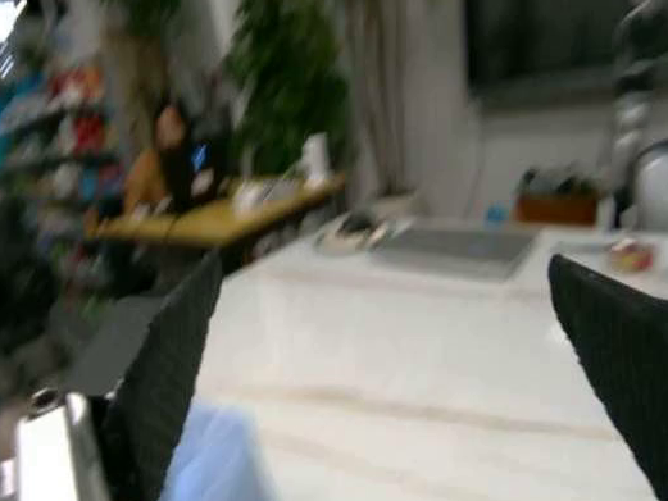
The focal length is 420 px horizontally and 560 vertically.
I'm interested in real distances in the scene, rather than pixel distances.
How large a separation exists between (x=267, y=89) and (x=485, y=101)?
148.3 centimetres

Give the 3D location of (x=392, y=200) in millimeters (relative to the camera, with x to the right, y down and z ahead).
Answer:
(377, -244, 2685)

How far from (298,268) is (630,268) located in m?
0.660

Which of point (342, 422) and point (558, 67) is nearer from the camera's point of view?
point (342, 422)

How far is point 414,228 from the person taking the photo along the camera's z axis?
3.394 ft

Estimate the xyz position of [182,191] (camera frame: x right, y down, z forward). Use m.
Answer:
(-0.712, -0.209, 1.966)

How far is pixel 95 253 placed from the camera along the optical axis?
3.119 metres

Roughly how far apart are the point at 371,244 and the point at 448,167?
192.5cm

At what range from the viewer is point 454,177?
2.782 m

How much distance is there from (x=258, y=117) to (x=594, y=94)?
213.8 centimetres

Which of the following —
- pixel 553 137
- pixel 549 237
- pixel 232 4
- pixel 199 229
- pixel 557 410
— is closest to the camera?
pixel 557 410

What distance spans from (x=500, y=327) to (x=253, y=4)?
2771 millimetres

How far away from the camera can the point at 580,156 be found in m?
2.248

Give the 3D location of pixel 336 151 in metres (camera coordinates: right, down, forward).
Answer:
(0.017, -0.581, 3.265)

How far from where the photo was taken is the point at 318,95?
9.688 feet

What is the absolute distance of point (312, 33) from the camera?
2807 mm

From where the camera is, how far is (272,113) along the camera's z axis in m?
2.986

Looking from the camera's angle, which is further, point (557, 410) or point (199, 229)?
point (199, 229)

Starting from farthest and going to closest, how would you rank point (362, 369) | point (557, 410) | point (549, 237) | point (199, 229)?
point (199, 229)
point (549, 237)
point (362, 369)
point (557, 410)

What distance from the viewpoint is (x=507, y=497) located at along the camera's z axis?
37.6cm

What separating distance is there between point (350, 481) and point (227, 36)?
3.132 metres

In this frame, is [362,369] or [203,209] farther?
[203,209]

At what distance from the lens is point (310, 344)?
26.83 inches
